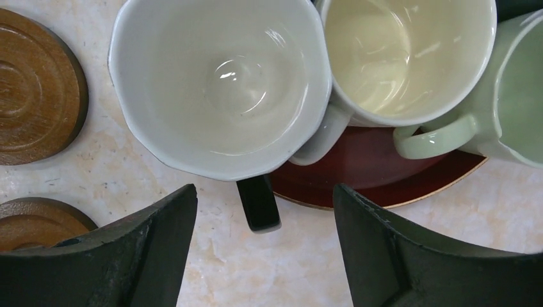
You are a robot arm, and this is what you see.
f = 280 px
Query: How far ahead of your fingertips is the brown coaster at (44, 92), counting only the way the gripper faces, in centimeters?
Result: About 8.4 cm along the axis.
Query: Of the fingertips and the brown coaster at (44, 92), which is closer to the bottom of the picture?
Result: The fingertips are nearer the bottom of the picture than the brown coaster at (44, 92).
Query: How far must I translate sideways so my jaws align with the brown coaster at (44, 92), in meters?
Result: Around 0.161 m left.
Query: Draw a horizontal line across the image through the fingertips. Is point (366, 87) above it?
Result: Yes.
